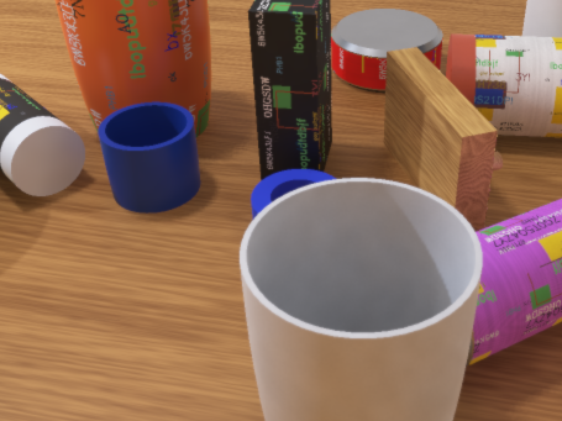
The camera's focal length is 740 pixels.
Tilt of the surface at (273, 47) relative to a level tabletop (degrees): 90
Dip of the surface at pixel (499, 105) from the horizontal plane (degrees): 85
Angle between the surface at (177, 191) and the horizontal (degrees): 88
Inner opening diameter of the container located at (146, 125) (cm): 4.7
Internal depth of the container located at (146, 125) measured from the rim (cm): 4.2
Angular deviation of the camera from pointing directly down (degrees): 52
